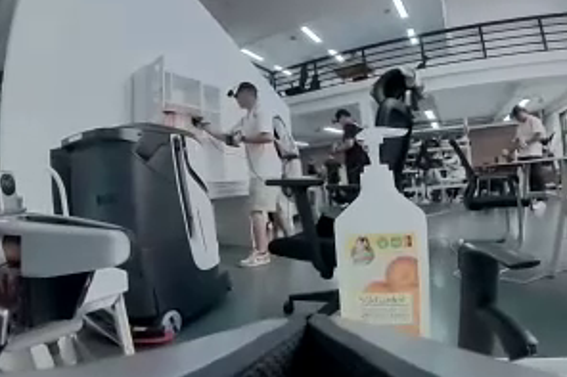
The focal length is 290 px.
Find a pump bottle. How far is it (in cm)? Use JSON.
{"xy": [382, 253], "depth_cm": 28.8}
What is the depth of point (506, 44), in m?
4.959
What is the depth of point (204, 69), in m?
3.278
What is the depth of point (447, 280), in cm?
172.3
